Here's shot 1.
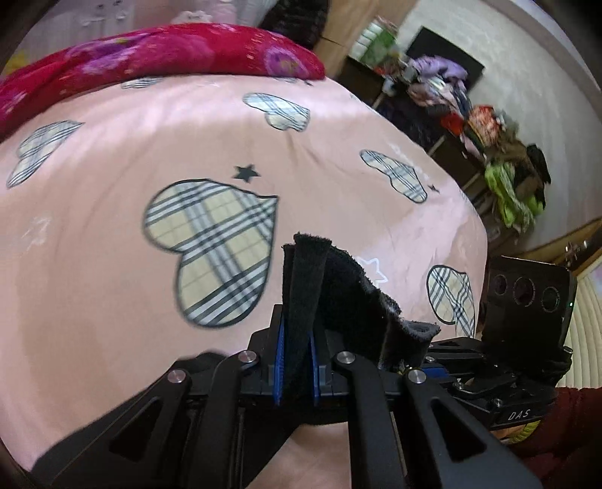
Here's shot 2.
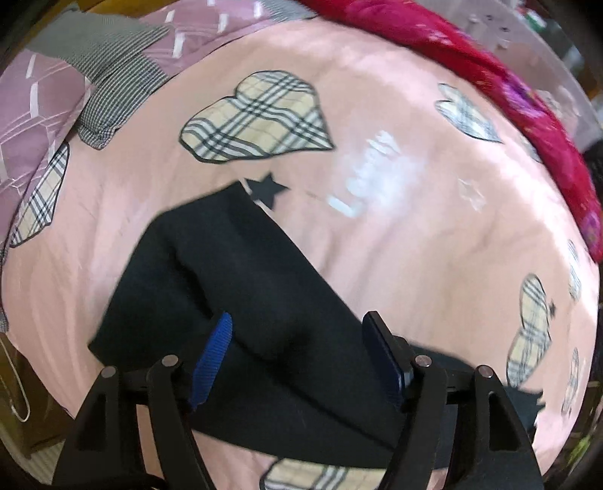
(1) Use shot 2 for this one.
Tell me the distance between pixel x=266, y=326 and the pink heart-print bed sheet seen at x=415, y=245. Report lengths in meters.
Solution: Around 0.186 m.
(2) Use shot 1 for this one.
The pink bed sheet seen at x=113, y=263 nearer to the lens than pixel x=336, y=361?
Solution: no
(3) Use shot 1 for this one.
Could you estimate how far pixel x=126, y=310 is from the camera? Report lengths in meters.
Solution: The camera is 0.192 m from pixel x=126, y=310.
